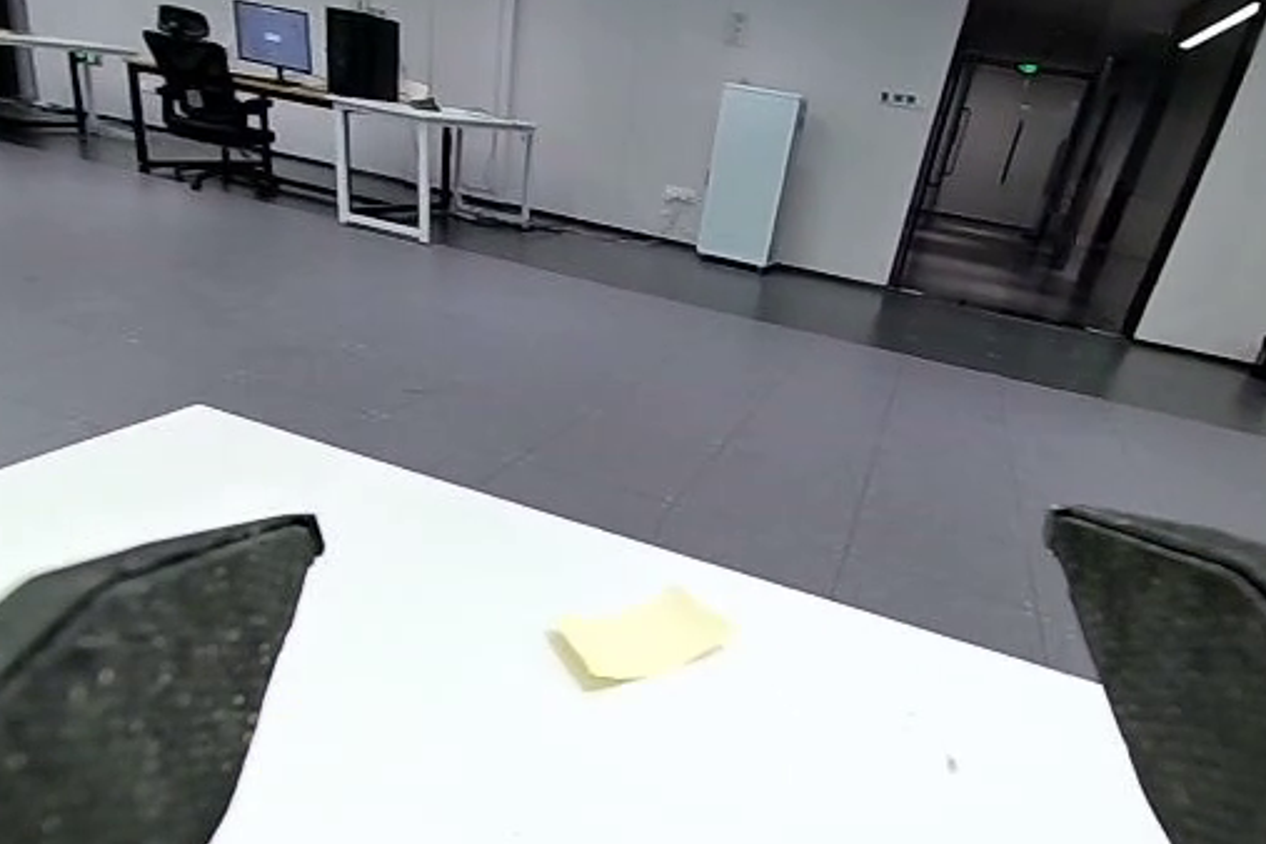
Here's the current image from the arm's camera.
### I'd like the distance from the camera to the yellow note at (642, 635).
40.9 cm.

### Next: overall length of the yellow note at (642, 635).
9.3 cm.

